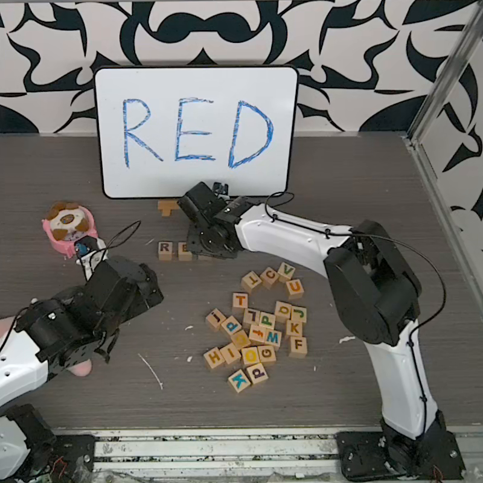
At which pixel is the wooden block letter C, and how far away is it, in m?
(270, 276), 0.938 m
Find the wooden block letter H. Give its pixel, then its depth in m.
(214, 356), 0.840 m
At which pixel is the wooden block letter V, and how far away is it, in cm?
(283, 276), 94.8 cm
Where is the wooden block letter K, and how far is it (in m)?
(239, 380), 0.812 m
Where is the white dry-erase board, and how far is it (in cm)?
(161, 133), 97.4 cm
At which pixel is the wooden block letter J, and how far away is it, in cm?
(217, 317), 88.6 cm
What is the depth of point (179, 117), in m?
0.958
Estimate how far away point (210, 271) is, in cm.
97.8
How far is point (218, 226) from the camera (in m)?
0.731
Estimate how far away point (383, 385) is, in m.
0.632
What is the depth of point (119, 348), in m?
0.873
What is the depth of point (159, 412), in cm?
80.7
